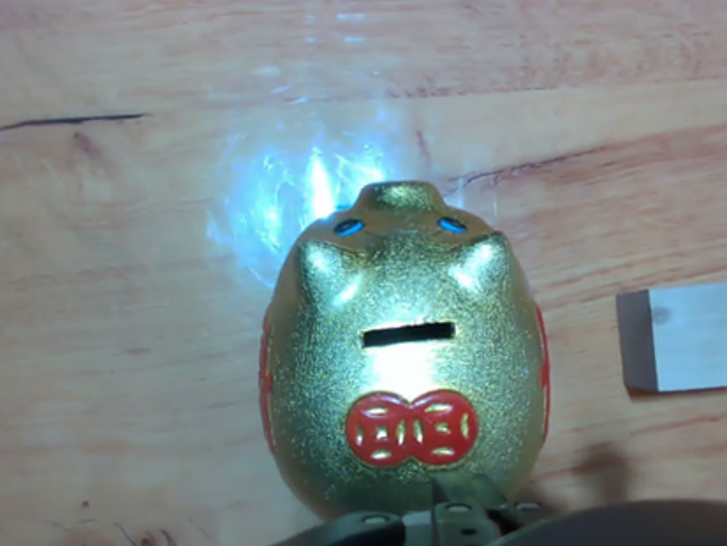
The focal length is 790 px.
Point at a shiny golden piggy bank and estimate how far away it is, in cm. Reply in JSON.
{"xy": [405, 360], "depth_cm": 30.8}
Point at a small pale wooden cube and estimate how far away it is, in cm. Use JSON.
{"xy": [690, 333], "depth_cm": 37.6}
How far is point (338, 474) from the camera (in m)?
0.315
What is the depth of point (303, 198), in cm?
43.0
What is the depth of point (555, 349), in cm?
42.7
